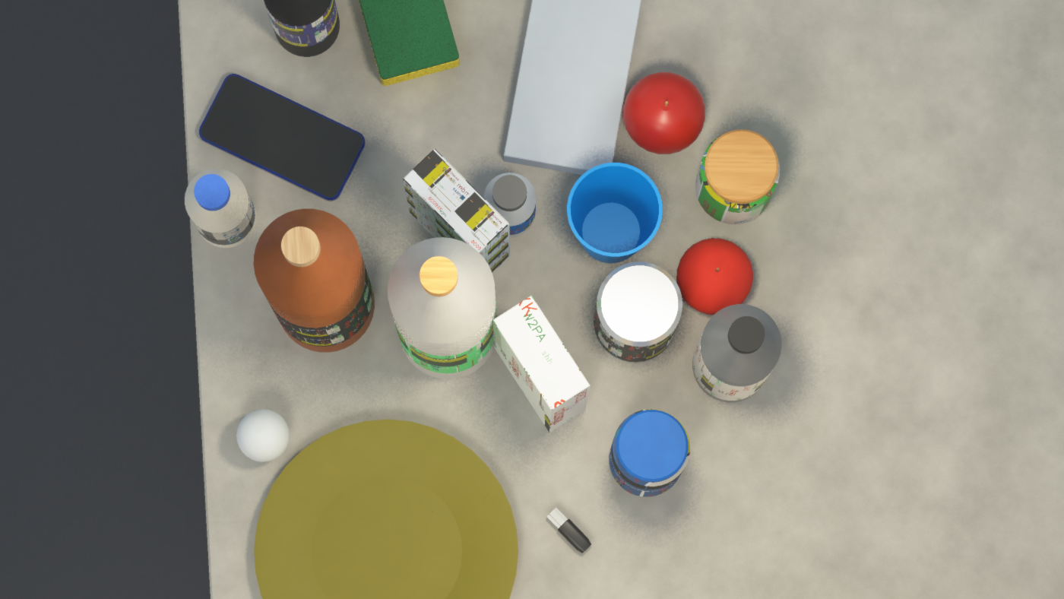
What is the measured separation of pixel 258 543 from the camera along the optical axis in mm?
2606

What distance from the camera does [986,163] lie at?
267.5 centimetres

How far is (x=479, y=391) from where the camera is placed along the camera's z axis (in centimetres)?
264.2

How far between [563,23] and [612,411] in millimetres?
352

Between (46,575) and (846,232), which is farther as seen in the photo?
(46,575)

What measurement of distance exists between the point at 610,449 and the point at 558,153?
0.270 meters

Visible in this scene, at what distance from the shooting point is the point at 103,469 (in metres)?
3.473

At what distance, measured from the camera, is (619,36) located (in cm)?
266.4

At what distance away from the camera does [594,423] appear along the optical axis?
2638 millimetres

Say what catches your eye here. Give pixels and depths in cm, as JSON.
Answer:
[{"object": "jar", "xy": [649, 452], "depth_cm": 250.3}, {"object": "can", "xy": [637, 312], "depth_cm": 254.2}]

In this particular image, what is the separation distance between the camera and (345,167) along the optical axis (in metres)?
2.664

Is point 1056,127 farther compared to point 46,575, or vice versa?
point 46,575

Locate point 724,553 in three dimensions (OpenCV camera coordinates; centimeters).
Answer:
(17.1, 22.4, 262.1)

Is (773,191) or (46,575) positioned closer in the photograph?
(773,191)

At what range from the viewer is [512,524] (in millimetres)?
2609

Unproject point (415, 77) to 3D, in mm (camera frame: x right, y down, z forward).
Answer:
(-106, -201, 2679)

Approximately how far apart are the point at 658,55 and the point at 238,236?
1.362ft

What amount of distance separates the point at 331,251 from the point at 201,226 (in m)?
0.229
